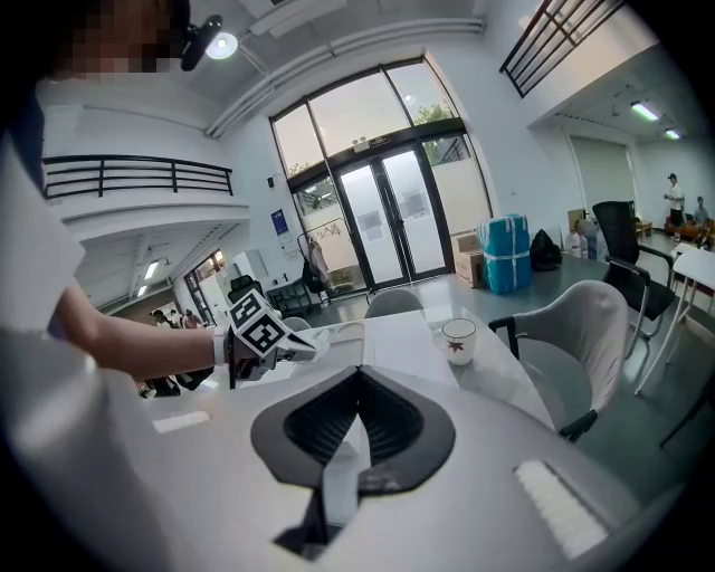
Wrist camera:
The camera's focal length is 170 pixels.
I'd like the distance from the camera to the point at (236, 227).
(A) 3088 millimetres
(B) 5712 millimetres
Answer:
(A)
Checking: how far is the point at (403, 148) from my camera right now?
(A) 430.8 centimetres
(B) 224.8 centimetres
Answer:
(B)
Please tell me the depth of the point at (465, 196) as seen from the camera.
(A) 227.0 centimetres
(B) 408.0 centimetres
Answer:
(A)
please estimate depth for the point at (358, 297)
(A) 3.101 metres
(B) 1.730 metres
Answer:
(A)
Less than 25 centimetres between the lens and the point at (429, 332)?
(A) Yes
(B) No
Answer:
(B)
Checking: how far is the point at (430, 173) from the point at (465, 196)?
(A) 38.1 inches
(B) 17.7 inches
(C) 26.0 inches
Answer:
(C)
